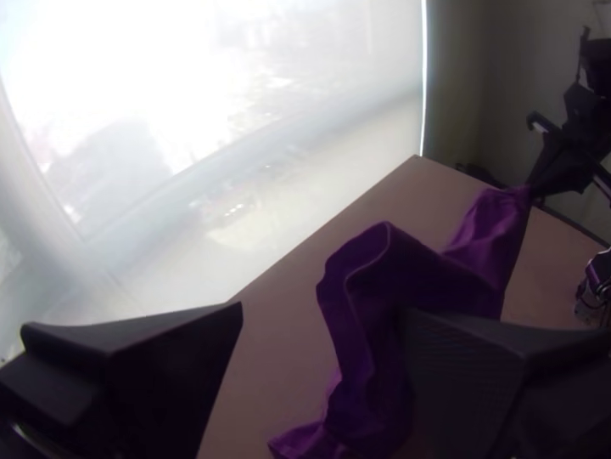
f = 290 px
What's the camera's distance to the point at (456, 112)? About 134 cm.
Give me the depth of the point at (365, 111). Looks like 89 cm.
please estimate depth for the point at (88, 204) That's 45 cm.
When you look at this photo, can you tell me which of the two, the point at (93, 203) or the point at (207, 190), is positioned farther away from the camera that took it? Looks like the point at (207, 190).
